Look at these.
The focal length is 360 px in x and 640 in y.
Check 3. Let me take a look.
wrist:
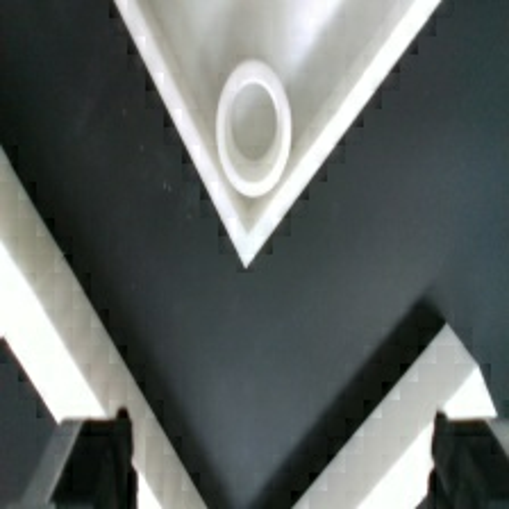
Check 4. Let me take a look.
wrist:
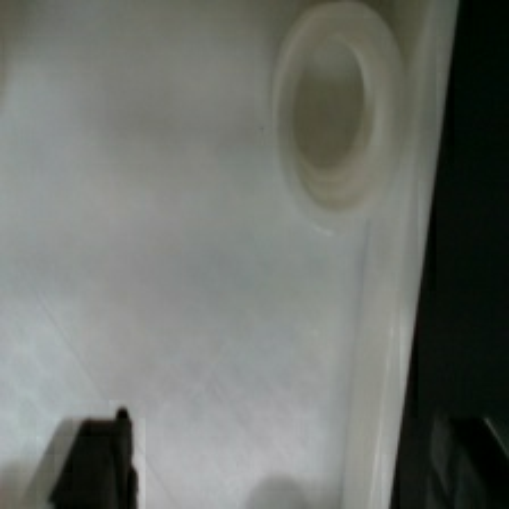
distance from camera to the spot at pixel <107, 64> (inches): 4
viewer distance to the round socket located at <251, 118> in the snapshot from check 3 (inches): 7
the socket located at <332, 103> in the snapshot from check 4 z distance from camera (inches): 5
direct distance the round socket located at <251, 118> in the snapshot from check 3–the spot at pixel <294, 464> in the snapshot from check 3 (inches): 5
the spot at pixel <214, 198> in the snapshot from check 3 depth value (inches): 6
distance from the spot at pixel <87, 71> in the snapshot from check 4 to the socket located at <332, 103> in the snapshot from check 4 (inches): 3
